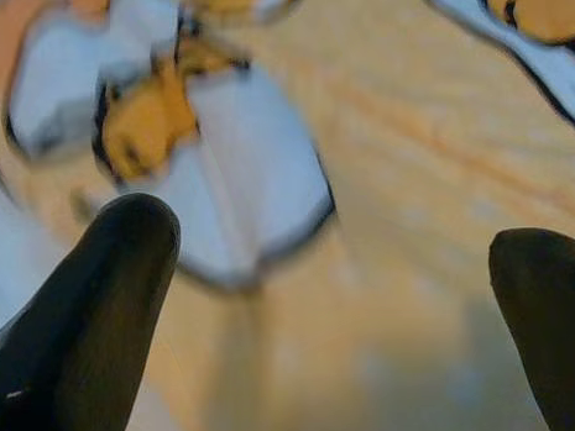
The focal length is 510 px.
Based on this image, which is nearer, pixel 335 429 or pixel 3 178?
pixel 335 429

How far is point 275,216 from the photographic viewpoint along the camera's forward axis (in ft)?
0.668

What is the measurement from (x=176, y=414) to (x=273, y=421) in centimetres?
3.6

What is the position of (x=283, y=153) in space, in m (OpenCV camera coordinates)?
(-0.002, -0.026, 0.211)

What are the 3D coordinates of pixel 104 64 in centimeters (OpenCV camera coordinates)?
(-10.0, -8.2, 27.2)

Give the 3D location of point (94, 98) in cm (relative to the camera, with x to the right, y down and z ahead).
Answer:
(-10.0, -6.1, 25.9)

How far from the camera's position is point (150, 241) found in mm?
91

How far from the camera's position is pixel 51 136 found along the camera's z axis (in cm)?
25.1

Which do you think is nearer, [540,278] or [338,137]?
[540,278]

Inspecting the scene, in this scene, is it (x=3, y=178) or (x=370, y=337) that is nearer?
(x=370, y=337)

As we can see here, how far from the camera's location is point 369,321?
181 mm

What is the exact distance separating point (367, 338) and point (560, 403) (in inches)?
3.91

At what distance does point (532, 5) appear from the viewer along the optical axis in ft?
0.951

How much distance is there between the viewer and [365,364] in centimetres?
17.4

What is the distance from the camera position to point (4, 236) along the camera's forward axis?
0.238m

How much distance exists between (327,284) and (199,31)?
170 mm

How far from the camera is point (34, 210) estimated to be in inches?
9.41

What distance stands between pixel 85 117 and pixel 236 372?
0.500ft

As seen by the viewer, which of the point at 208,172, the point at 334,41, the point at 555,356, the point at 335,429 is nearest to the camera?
the point at 555,356

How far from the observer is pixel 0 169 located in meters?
0.249

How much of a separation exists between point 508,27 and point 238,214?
0.641ft

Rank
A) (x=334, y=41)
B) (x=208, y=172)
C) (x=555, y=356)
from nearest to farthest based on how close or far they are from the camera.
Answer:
1. (x=555, y=356)
2. (x=208, y=172)
3. (x=334, y=41)

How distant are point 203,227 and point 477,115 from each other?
142 mm
